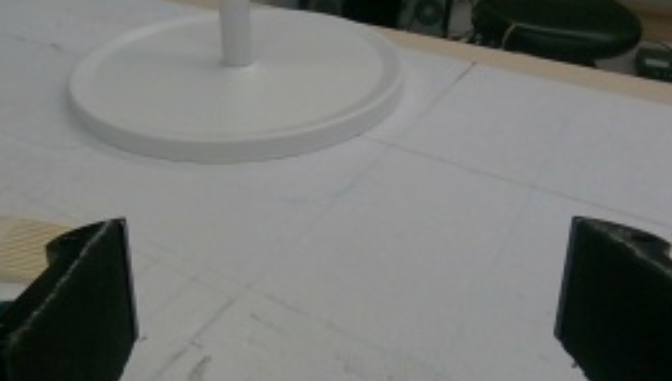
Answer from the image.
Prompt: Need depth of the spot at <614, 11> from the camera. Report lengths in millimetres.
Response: Around 1151 mm.

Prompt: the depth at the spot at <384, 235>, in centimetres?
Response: Around 23 cm.

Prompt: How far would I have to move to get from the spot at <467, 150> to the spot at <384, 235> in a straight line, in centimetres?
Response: Around 9 cm.

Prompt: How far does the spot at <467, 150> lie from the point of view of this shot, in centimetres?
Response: Around 29 cm.

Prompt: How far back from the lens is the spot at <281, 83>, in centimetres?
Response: Around 33 cm.

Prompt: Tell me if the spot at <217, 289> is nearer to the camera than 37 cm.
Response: Yes.

